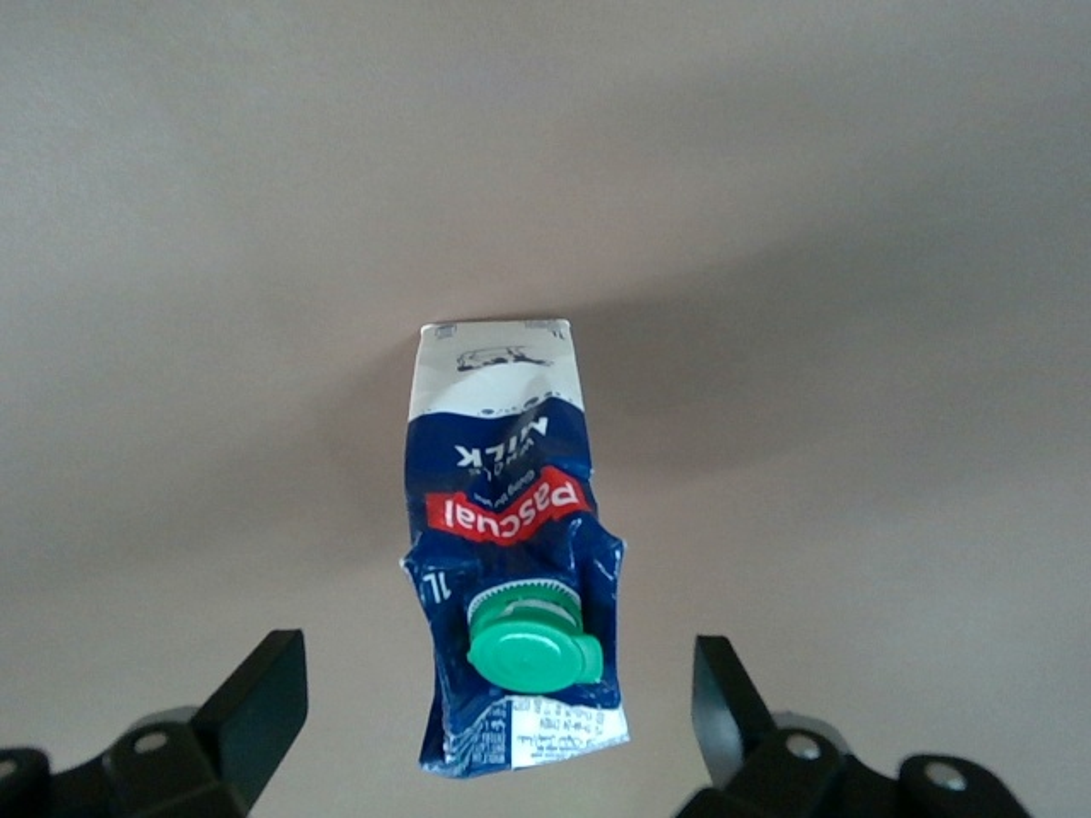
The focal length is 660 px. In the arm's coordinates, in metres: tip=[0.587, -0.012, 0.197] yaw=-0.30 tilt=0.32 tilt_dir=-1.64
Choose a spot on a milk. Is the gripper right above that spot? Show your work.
Milk: pixel (508, 512)
Spot straight below the gripper: (505, 639)
Error right in the picture ≈ 0.002 m
Error up in the picture ≈ 0.012 m
Picture right, in the arm's axes = (cos(yaw), sin(yaw)) = (cos(-0.30), sin(-0.30)) = (0.955, -0.296)
Picture up, in the arm's axes = (-sin(yaw), cos(yaw)) = (0.296, 0.955)
Move = error right × picture right + error up × picture up = 0.002 × (0.955, -0.296) + 0.012 × (0.296, 0.955) = (0.005, 0.011) m
New position = tip + move = (0.587, -0.012) + (0.005, 0.011) = (0.592, -0.001) m
Distance to move = √(0.005² + 0.011²) = 0.012 m
Lined up (within 0.02 m)? 0.012 < 0.02, so yes
